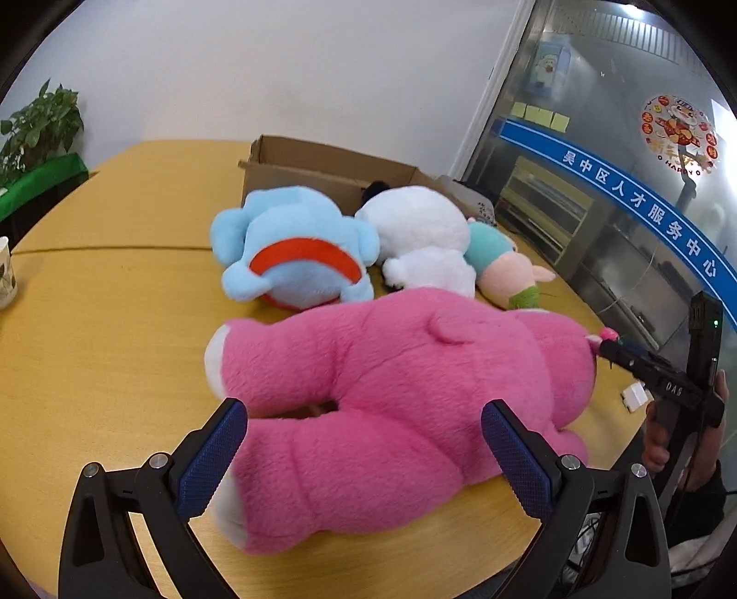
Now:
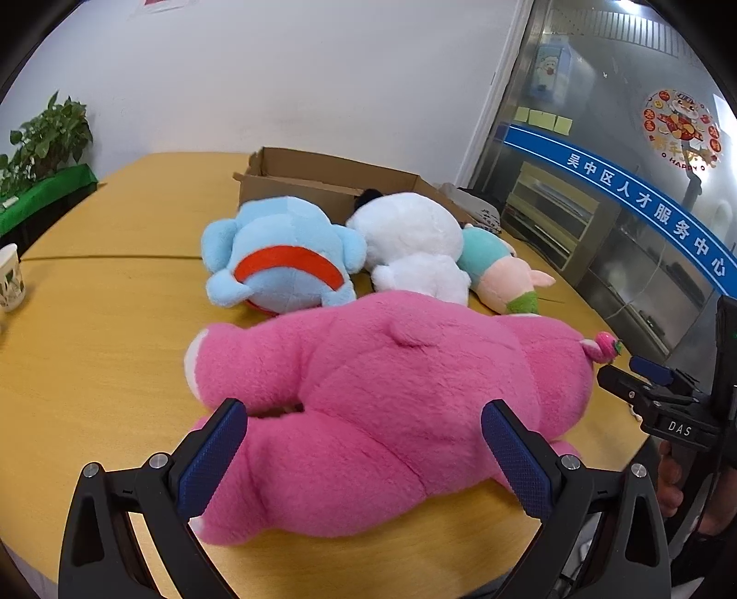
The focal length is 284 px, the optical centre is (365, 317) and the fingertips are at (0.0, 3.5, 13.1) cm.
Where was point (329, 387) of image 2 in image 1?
[373, 384]
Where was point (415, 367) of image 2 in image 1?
[460, 363]
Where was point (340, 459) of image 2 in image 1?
[390, 456]
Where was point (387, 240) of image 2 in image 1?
[398, 233]
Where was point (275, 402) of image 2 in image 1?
[307, 401]
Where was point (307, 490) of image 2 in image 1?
[359, 490]
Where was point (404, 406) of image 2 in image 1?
[453, 402]
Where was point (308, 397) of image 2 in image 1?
[346, 395]
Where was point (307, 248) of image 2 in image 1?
[326, 240]
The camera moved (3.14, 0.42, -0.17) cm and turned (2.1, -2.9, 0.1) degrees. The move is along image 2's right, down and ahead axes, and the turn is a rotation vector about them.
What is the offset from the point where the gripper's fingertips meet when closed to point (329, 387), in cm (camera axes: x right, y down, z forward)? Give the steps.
In image 1: (373, 384)
Lens distortion: small
Corrected for the turn = (373, 384) rotated by (-2.1, 2.9, -0.1) degrees = (388, 395)
Shift in x = 388 − 329 = 59 px
Pixels from centre = 388 − 365 = 23 px
Depth = (focal length × move right − pixels from centre × move ahead) ÷ shift = (284 × 3.14 − 23 × (-0.17)) ÷ 59 = (891.76 − (-3.91)) ÷ 59 = 895.67 ÷ 59 = 15.2 cm
Right of the camera ≈ -2.0 cm
Down from the camera ≈ 3.9 cm
Offset = (right, down, depth) − fingertips = (-2.0, 3.9, 15.2) − (0.0, 3.5, 13.1) = (-2.0, 0.4, 2.1) cm
If I closed now, would that point be between the fingertips? no
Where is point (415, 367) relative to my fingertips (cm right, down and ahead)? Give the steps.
In image 1: (460, 363)
Lens distortion: small
Corrected for the turn = (460, 363) rotated by (-2.1, 2.9, -0.1) degrees = (477, 375)
Shift in x = 477 − 415 = 62 px
Pixels from centre = 477 − 365 = 112 px
Depth = (focal length × move right − pixels from centre × move ahead) ÷ shift = (284 × 3.14 − 112 × (-0.17)) ÷ 62 = (891.76 − (-19.04)) ÷ 62 = 910.8 ÷ 62 = 14.7 cm
Right of the camera = (x − centre x) × depth ÷ focal length = (415 − 365) × 14.7 ÷ 284 = 2.6 cm
Down from the camera = (y − centre y) × depth ÷ focal length = (367 − 317) × 14.7 ÷ 284 = 2.6 cm
Offset = (right, down, depth) − fingertips = (2.6, 2.6, 14.7) − (0.0, 3.5, 13.1) = (2.6, -0.9, 1.6) cm
If I closed now, would that point be between the fingertips? no
